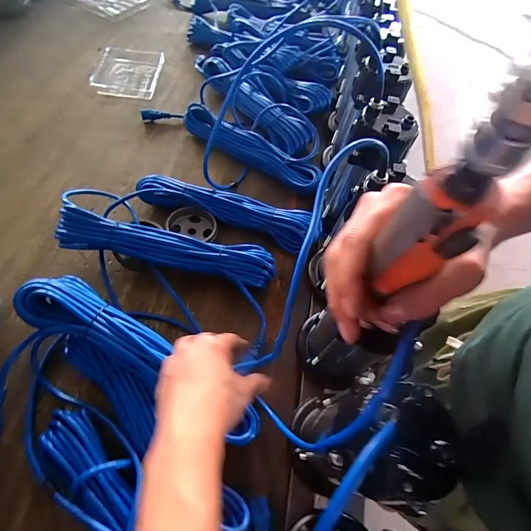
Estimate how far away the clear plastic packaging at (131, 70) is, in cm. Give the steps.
Edges: (92, 72), (158, 79)
Real size ≈ 16.8 cm
Size in the image = √((158 − 92)² + (79 − 72)²) = 66 px
Focal length ≈ 320 px
Depth = focal length × real size / size in the image = 320 × 16.8 / 66 = 81.5 cm
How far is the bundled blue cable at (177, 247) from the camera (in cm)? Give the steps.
Edges: (57, 224), (274, 270)
Real size ≈ 35.3 cm
Size in the image = √((274 − 57)² + (270 − 224)²) = 222 px
Depth = focal length × real size / size in the image = 320 × 35.3 / 222 = 50.9 cm
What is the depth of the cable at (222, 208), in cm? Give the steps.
Edges: (136, 188), (307, 231)
Real size ≈ 32.7 cm
Size in the image = √((307 − 136)² + (231 − 188)²) = 176 px
Depth = focal length × real size / size in the image = 320 × 32.7 / 176 = 59.5 cm
